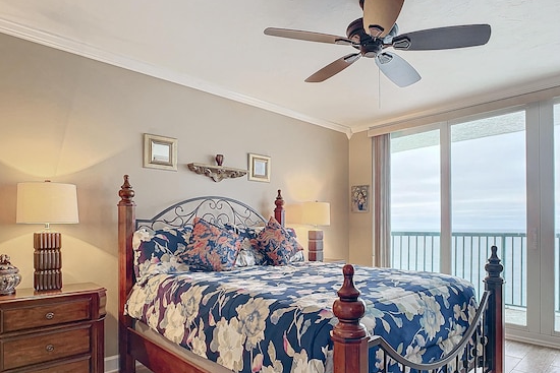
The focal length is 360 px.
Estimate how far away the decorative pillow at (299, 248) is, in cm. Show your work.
Opposite edges: (293, 228), (298, 262)
True size ≈ 35.7 cm
Size in pixels = √((298 − 293)² + (262 − 228)²) = 34 px
Depth = focal length × true size / size in pixels = 360 × 35.7 / 34 = 378.0 cm
